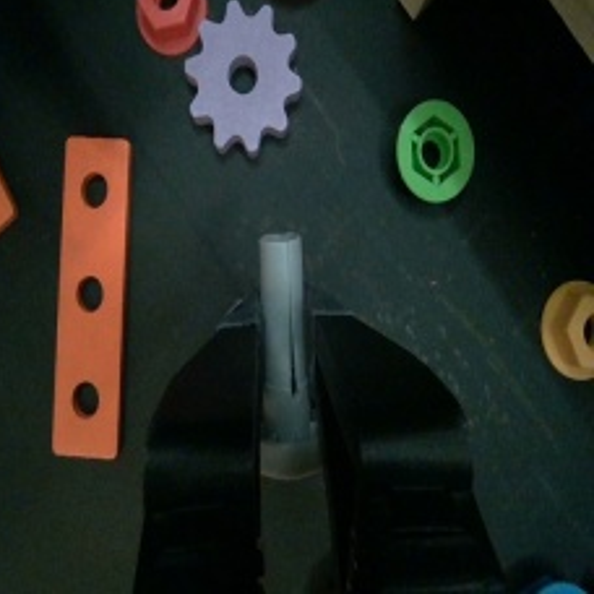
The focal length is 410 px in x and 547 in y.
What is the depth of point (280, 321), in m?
0.124
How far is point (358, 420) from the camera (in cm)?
7.8
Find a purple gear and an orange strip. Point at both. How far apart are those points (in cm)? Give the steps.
Purple gear: pixel (233, 42), depth ~ 18.8 cm
Orange strip: pixel (89, 345), depth ~ 18.8 cm
Difference across the image ~ 12.3 cm
Depth difference = 18.8 - 18.8 = 0.0 cm
Straight-line distance = sqrt(difference across the image**2 + depth difference**2) = sqrt(12.3**2 + 0.0**2) = 12.3 cm
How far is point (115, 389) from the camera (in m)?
0.187
